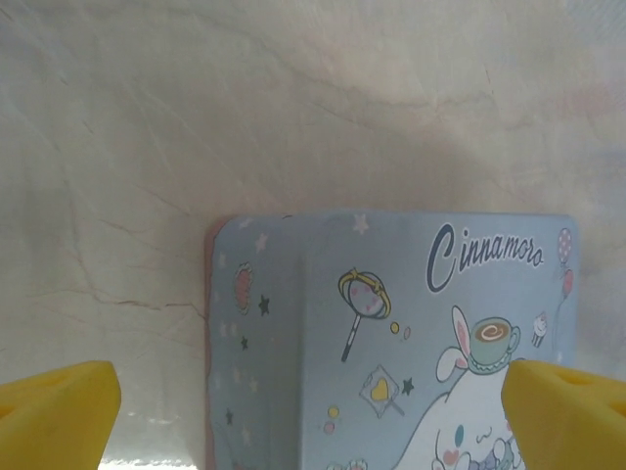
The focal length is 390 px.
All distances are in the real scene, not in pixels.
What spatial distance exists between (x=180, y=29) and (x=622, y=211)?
52.0 cm

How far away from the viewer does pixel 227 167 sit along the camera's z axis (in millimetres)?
165

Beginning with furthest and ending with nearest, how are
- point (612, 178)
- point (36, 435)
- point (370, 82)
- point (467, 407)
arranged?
point (612, 178)
point (370, 82)
point (467, 407)
point (36, 435)

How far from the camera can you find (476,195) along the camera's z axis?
273 mm

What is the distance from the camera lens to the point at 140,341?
14.7cm

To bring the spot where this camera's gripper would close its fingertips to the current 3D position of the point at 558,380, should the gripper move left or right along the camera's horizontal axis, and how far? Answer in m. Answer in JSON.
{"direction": "right", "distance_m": 0.050}

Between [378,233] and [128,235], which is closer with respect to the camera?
[378,233]

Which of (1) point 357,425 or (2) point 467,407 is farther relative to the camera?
(2) point 467,407

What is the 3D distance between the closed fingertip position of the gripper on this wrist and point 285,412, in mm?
19

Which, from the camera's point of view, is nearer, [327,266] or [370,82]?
[327,266]

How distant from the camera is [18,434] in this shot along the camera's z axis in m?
0.062

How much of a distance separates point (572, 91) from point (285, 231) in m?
0.383

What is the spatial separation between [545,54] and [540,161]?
9.1 cm

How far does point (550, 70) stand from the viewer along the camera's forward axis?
330 mm

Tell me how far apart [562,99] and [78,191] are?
0.394 m

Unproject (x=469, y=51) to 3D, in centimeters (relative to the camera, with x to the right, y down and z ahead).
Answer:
(11.2, -12.7, 26.2)

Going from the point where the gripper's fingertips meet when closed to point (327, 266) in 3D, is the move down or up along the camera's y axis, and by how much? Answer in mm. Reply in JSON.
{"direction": "up", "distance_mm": 27}

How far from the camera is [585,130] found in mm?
378

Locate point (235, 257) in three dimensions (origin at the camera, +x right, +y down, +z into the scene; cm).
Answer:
(-2.5, 0.7, 13.5)

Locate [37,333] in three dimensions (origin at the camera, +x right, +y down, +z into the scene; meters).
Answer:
(-0.091, 0.033, 0.128)

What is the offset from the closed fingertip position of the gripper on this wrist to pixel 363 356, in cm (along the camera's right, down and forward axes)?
(1.5, -0.1, 1.7)

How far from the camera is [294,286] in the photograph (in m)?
0.100

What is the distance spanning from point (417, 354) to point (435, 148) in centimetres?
16.0

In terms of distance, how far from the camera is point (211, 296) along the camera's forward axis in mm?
158

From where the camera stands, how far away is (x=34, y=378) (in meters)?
0.079

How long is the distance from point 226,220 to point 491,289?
110mm

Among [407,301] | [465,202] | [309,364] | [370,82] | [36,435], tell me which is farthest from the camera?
[465,202]
